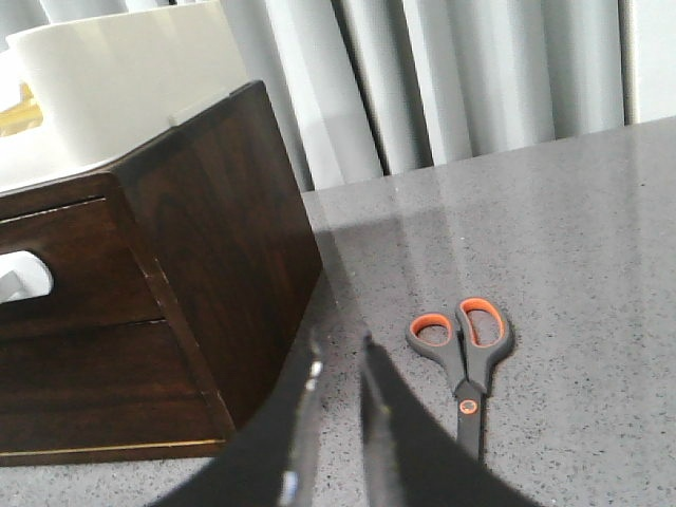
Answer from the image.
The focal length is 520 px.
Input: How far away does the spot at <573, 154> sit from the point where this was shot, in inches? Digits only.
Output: 25.7
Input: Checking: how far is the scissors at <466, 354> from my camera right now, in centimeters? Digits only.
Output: 37.3
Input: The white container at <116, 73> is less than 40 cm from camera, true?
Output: yes
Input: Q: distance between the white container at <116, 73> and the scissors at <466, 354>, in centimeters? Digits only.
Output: 29.2
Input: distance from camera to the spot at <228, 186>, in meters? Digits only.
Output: 0.382
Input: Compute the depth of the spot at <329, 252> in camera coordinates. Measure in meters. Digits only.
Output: 0.597
